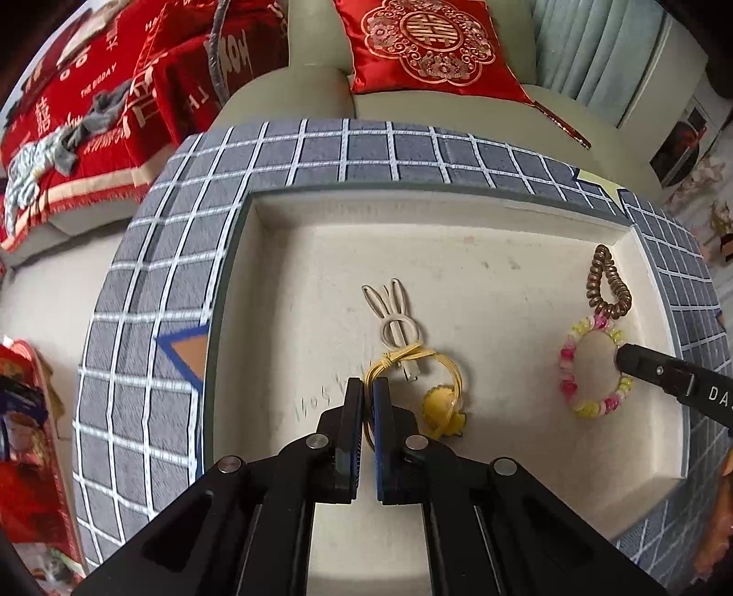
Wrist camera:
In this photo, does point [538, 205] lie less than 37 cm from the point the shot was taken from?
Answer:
Yes.
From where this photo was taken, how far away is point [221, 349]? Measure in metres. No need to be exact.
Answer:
Approximately 0.11 m.
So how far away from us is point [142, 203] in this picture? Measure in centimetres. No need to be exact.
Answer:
Approximately 18 cm.
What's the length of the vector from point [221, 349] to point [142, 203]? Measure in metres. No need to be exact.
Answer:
Approximately 0.20 m.
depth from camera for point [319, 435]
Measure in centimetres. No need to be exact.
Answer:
Approximately 8 cm.
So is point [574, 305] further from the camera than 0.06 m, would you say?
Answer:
Yes.
